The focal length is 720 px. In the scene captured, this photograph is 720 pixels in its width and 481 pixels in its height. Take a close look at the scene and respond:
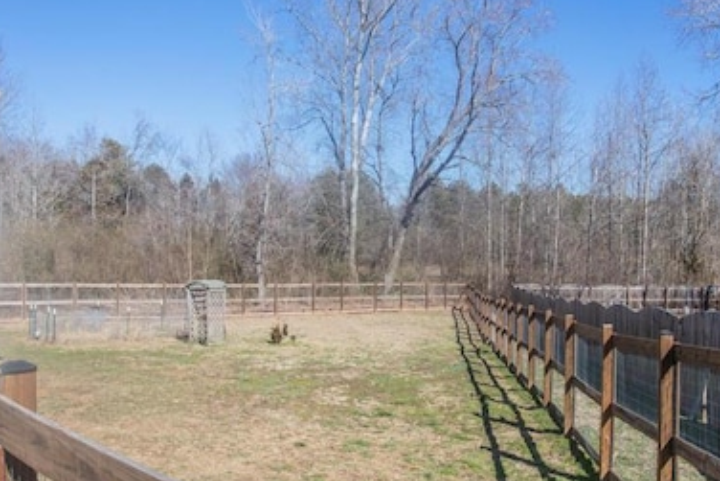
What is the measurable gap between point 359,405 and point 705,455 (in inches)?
225

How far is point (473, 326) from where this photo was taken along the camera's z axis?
2101 cm

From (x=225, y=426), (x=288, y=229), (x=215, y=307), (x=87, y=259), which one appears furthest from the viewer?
(x=288, y=229)

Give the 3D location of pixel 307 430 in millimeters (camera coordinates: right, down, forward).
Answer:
(-582, 2101, 8043)

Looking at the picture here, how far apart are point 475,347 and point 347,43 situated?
19.3 m

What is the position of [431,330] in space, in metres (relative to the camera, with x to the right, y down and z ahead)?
(2.03, 2.53, 20.26)

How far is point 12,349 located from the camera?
49.0ft

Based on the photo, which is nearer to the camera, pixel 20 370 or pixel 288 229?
pixel 20 370

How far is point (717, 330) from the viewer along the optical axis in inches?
335

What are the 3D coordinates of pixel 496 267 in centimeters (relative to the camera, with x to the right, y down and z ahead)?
(736, 143, 3844)

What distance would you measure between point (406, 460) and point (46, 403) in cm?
517

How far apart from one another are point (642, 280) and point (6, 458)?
117 ft

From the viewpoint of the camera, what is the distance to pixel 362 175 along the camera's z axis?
36.2m

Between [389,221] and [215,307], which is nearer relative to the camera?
[215,307]

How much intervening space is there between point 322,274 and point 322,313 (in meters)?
5.75

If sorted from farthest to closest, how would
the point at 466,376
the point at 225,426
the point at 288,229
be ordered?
the point at 288,229 → the point at 466,376 → the point at 225,426

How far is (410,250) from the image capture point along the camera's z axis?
42653 mm

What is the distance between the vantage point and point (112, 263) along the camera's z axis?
28.8m

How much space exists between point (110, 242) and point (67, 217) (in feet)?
23.7

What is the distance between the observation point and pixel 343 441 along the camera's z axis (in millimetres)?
7504

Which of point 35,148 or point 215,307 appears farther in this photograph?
point 35,148

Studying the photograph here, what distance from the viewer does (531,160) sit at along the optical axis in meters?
38.8

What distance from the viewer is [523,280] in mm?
35933
